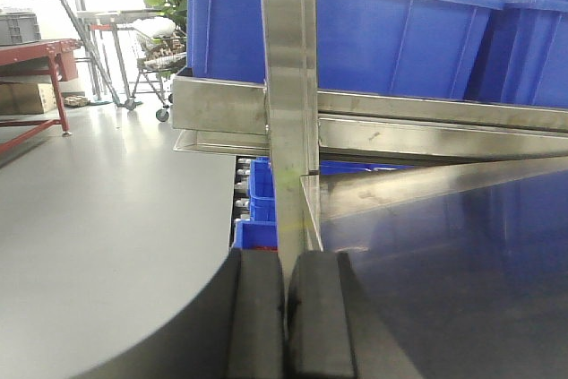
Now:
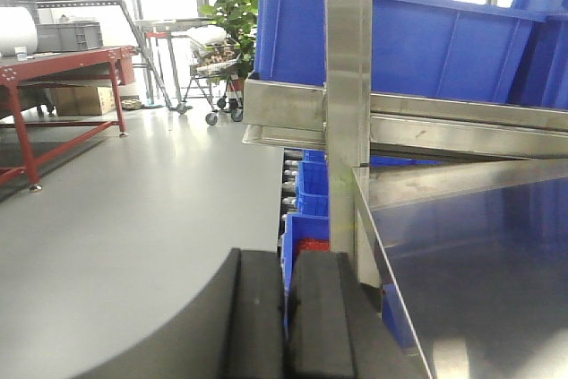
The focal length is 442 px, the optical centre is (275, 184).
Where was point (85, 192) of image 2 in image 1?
[23, 198]
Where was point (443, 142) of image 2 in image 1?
[399, 144]
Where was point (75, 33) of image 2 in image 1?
[8, 26]
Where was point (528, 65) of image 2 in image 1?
[485, 57]
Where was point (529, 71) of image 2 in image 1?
[487, 63]
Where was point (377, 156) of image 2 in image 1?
[328, 161]
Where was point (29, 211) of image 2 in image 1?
out of view
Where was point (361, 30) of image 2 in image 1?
[303, 18]
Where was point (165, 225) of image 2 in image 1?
[111, 231]
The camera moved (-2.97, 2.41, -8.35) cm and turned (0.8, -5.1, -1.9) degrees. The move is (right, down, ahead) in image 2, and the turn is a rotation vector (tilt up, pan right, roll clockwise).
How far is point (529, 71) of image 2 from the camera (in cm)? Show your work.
Match in image 1: (487, 63)
Lens distortion: small
Without the rotation = (487, 63) rotated by (-0.8, 5.1, 1.9) degrees = (541, 72)
Disparity in x = 541 - 529 = 12 px
Pixels from centre = 541 - 275 = 266 px
Depth = (focal length * move right - pixels from centre * move ahead) / disparity = (442 * (-2.97) - 266 * (-8.35)) / 12 = (-1312.74 - (-2221.1)) / 12 = 908.36 / 12 = 75.7 cm
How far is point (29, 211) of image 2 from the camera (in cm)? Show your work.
Match in image 1: out of view, so can't triangulate
Estimated depth ~ 240.6 cm
